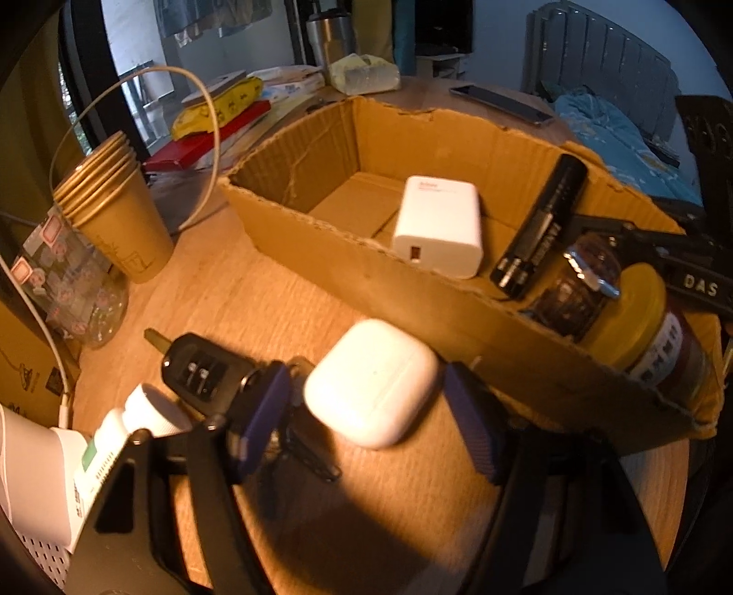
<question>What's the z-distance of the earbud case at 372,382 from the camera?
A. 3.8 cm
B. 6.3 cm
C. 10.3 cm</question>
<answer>C</answer>
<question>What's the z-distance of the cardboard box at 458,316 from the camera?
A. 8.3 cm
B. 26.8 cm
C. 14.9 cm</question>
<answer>A</answer>
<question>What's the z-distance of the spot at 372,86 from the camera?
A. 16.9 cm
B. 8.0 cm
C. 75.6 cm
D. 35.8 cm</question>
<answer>D</answer>
